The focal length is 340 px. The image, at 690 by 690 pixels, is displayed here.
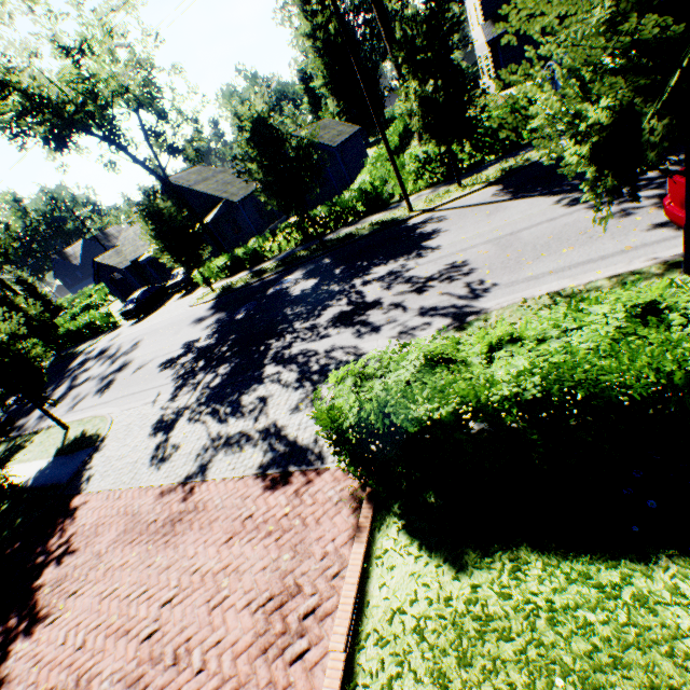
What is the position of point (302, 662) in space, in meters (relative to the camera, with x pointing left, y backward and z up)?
(0.46, -3.70, -3.40)

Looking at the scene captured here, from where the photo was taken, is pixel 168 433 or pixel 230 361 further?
pixel 230 361

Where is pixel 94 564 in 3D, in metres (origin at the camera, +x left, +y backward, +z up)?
(4.79, -6.59, -4.19)

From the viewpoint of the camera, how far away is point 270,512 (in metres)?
5.79

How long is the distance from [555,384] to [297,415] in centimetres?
531

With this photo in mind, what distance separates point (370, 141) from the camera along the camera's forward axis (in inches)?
2458

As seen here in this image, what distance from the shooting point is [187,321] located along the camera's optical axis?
19.2 meters

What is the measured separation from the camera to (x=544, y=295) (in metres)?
6.86

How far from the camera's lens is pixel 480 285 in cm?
844

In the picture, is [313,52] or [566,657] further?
[313,52]

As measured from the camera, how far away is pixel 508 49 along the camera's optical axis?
24719mm

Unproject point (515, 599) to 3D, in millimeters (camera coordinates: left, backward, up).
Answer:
(-1635, -3301, -2439)

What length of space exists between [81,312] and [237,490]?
161ft

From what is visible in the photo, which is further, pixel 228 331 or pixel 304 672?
pixel 228 331

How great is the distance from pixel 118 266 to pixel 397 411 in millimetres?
40693

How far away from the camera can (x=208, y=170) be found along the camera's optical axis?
34250mm

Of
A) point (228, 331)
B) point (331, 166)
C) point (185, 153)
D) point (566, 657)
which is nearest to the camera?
point (566, 657)

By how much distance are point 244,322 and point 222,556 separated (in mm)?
10246

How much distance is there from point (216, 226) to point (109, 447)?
2644 centimetres

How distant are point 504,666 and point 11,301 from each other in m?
35.1

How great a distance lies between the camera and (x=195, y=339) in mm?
15812

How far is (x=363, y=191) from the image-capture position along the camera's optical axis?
18.7 metres

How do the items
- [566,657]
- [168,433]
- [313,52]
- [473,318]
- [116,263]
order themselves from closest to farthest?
1. [566,657]
2. [473,318]
3. [168,433]
4. [116,263]
5. [313,52]
